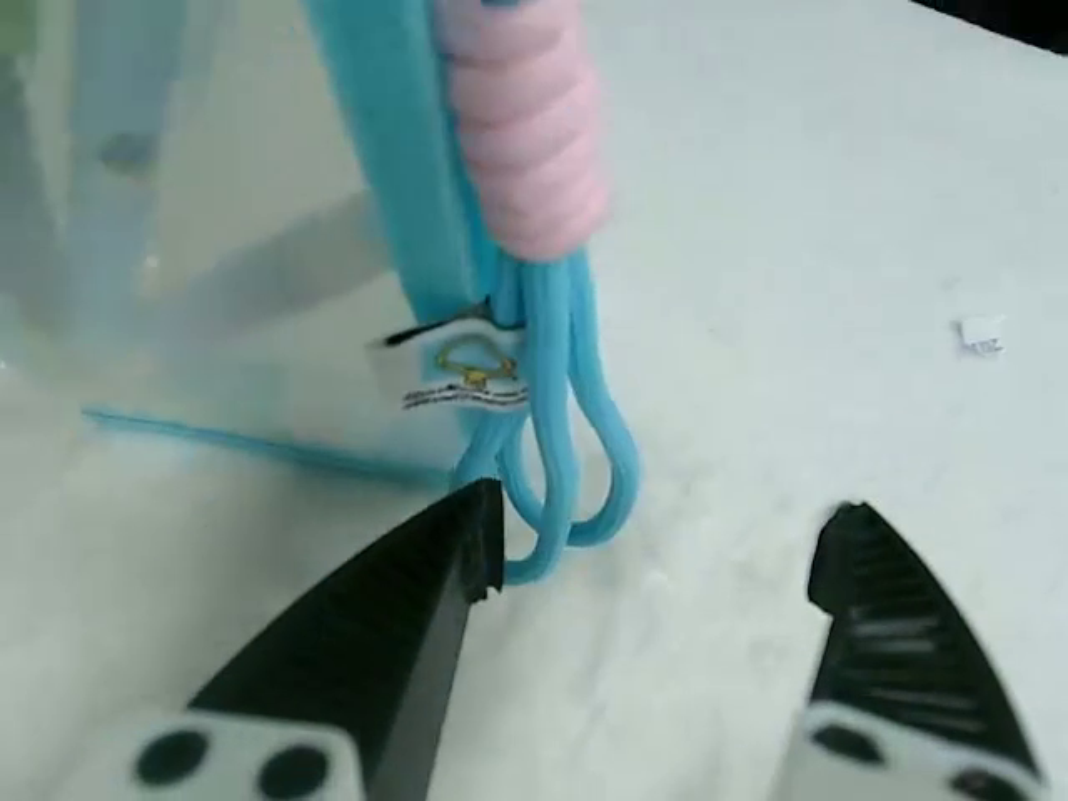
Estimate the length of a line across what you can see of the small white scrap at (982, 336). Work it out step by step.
Real size ≈ 1.4 cm
Edges: (957, 336), (1002, 336)
Size in pixels = 1002 - 957 = 45 px
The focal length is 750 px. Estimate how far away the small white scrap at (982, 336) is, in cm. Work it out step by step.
Depth = focal length * real size / size in pixels = 750 * 1.4 / 45 = 23.3 cm
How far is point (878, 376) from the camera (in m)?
0.226
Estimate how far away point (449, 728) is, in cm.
17.5
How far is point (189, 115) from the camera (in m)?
0.272
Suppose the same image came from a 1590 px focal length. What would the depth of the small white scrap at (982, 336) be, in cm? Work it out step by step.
Depth = focal length * real size / size in pixels = 1590 * 1.4 / 45 = 49.5 cm
